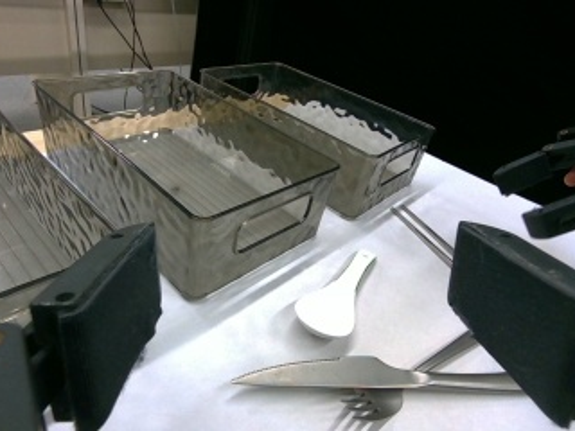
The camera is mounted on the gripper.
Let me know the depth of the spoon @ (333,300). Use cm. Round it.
30 cm.
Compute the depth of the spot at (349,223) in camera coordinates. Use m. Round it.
0.40 m.
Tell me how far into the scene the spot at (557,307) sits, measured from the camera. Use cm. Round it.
7 cm.
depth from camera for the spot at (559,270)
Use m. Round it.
0.07 m.
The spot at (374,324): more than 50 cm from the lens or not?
Nope.
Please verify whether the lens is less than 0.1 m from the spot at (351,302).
Nope.
